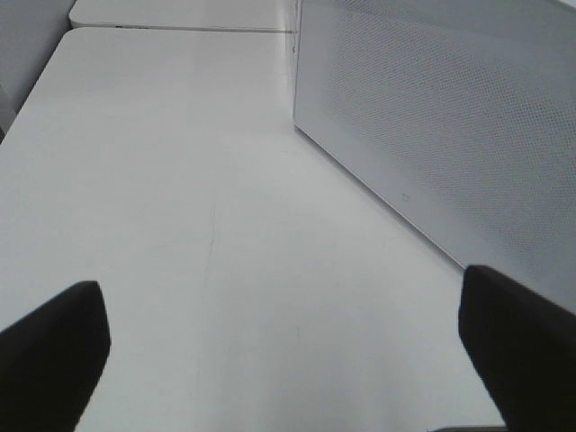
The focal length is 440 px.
The z-distance from the camera to pixel 422,280 is 42.9 centimeters.
Measured from the camera, pixel 13,328 is 9.2 centimeters away.
The distance between the lens and the bench @ 179,208 is 48.3 centimeters.
The range from the camera to pixel 411,193 is 44.3 centimeters.
Out of pixel 344,50 and pixel 467,393, closest to the camera is pixel 467,393.
